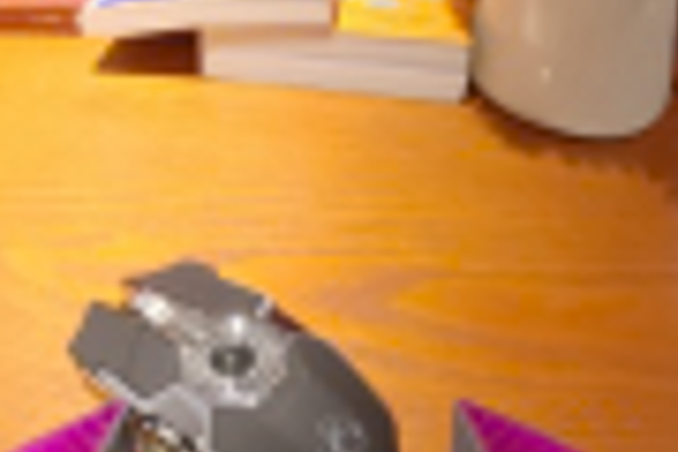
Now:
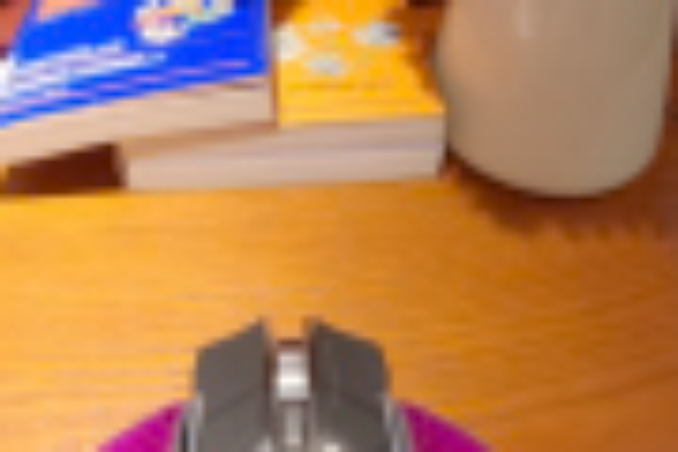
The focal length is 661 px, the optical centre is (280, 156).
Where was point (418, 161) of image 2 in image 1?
[444, 86]
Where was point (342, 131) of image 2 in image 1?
[384, 48]
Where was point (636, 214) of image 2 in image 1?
[632, 159]
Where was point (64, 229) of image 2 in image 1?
[142, 97]
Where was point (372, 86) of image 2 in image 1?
[416, 19]
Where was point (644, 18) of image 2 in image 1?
out of view
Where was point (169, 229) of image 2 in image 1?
[229, 107]
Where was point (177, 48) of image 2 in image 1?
out of view
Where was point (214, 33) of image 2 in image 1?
out of view
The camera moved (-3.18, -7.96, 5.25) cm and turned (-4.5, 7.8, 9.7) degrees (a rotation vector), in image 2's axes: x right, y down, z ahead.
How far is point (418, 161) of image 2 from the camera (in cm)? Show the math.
Match in image 1: (444, 86)
Lens distortion: small
Without the rotation = (444, 86) rotated by (4.5, -7.8, -9.7) degrees = (335, 16)
Parallax in y = 16 - 161 = -145 px
Pixels from centre = 16 - 156 = -140 px
Depth = (focal length * move down - pixels from centre * move ahead) / parallax = (661 * (-7.96) - (-140) * 5.25) / (-145) = (-5261.56 - (-735)) / (-145) = -4526.56 / (-145) = 31.2 cm
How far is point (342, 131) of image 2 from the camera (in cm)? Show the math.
Match in image 1: (384, 48)
Lens distortion: small
Without the rotation = (384, 48) rotated by (4.5, -7.8, -9.7) degrees = (270, -13)
Parallax in y = -13 - 131 = -144 px
Pixels from centre = -13 - 156 = -169 px
Depth = (focal length * move down - pixels from centre * move ahead) / parallax = (661 * (-7.96) - (-169) * 5.25) / (-144) = (-5261.56 - (-887.25)) / (-144) = -4374.31 / (-144) = 30.4 cm
